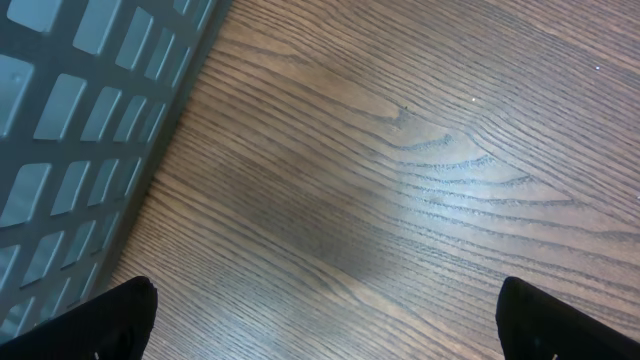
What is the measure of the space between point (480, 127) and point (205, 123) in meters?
0.196

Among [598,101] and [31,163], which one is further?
[598,101]

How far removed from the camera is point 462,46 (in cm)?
22.2

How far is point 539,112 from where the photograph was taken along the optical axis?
0.720ft

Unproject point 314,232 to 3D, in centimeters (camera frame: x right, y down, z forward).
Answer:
(-0.5, 3.7, 23.6)

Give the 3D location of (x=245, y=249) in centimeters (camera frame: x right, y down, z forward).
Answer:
(-5.6, 5.1, 24.1)

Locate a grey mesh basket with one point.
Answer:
(81, 110)

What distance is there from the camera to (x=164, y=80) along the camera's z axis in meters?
0.180

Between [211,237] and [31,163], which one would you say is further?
[211,237]

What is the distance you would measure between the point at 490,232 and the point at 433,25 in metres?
0.149

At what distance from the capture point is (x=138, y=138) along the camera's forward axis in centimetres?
18.3

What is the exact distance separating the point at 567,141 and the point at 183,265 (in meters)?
0.289

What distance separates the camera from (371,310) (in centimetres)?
23.6

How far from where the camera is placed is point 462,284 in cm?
22.9

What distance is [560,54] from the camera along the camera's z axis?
0.217m

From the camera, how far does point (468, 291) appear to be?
0.229 m

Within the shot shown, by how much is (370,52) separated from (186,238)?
0.630 feet
